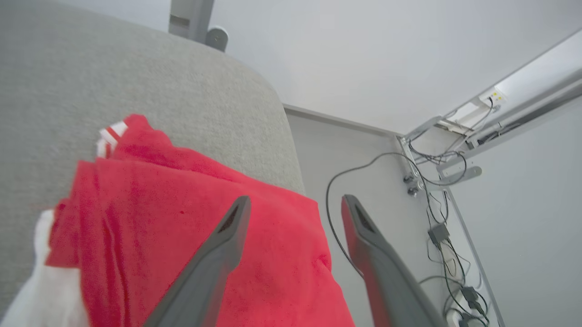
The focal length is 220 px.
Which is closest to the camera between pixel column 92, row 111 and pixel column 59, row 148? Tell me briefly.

Closer: pixel column 59, row 148

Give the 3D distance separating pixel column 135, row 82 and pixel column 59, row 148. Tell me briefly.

Looks like 4.3 inches.

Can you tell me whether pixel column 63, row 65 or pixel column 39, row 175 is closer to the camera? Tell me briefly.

Should be pixel column 39, row 175.

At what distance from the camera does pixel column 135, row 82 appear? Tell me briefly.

I'd say 9.8 inches.

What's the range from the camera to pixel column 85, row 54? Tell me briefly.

Roughly 9.2 inches.

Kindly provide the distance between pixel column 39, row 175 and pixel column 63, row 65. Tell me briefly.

Roughly 5.1 inches.

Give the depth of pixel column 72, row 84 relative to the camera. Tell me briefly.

Around 8.2 inches.

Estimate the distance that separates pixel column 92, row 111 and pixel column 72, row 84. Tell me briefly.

About 1.5 inches.

